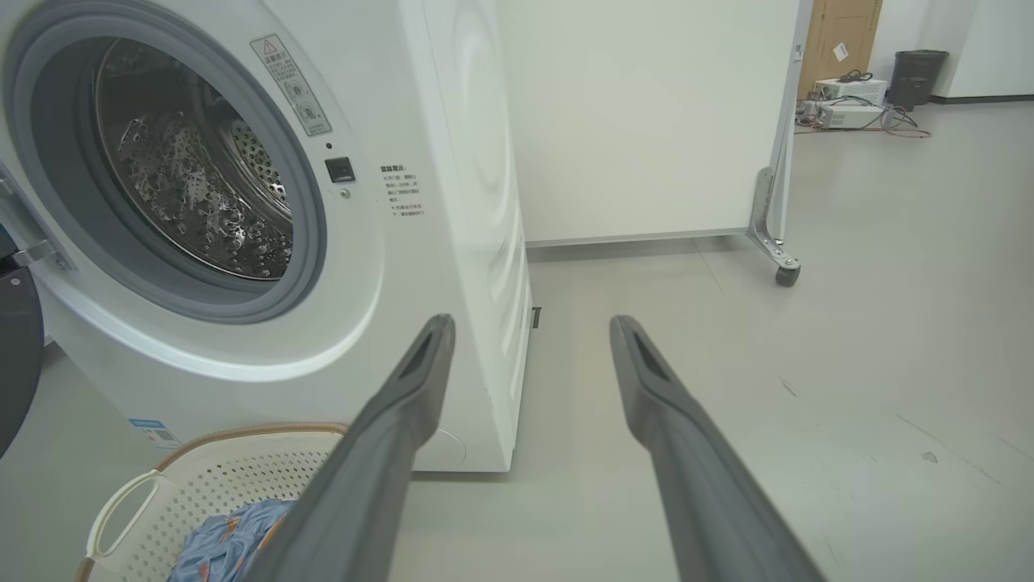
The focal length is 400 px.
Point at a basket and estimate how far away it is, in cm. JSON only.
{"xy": [245, 466], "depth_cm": 55.9}
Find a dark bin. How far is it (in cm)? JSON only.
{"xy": [917, 63], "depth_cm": 210.5}
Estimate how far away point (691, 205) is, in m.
0.993
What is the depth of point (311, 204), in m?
0.382
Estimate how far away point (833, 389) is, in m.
0.641
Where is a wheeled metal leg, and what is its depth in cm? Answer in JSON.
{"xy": [788, 263], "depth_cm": 88.3}
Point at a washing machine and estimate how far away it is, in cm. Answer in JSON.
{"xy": [260, 208], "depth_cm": 69.7}
